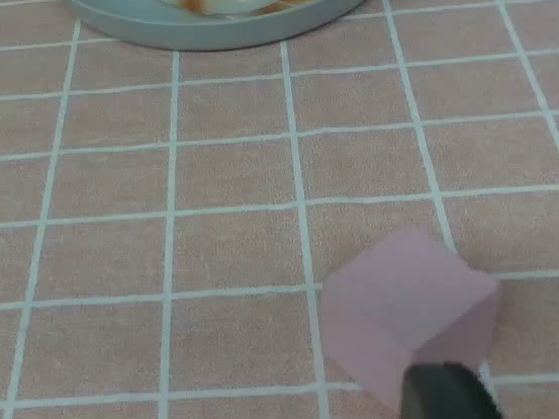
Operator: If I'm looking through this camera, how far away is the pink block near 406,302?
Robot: Depth: 249 millimeters.
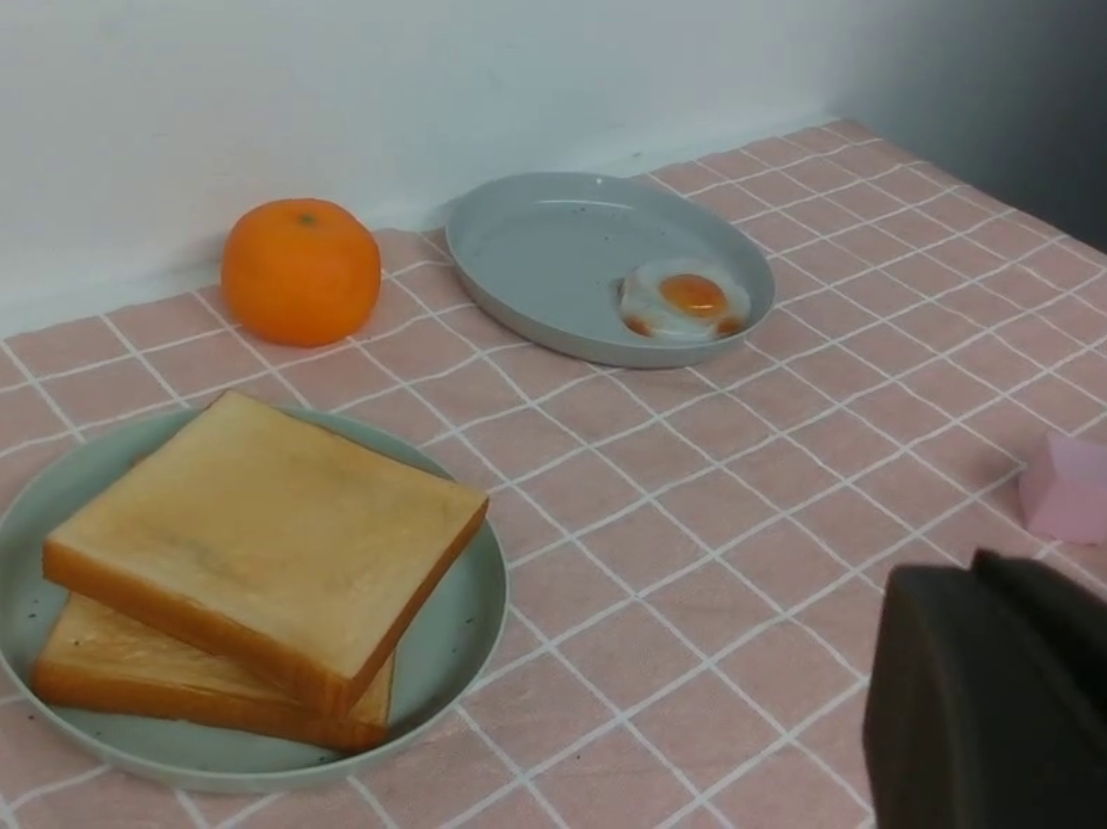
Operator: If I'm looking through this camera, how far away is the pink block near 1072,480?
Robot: Depth: 576 millimeters.
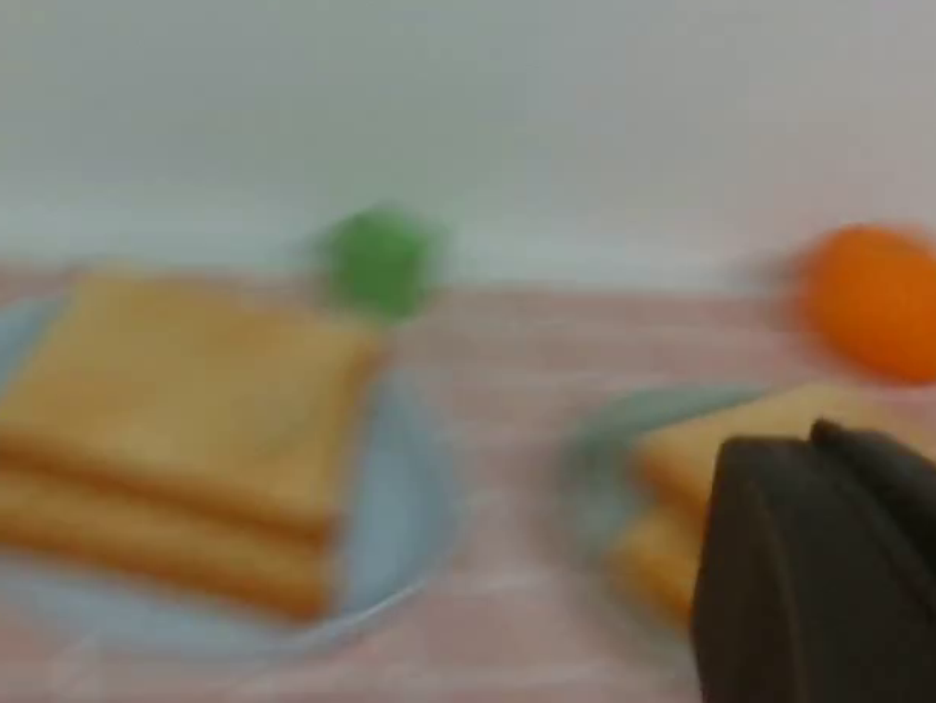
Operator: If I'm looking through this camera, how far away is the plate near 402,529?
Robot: Depth: 446 millimeters.
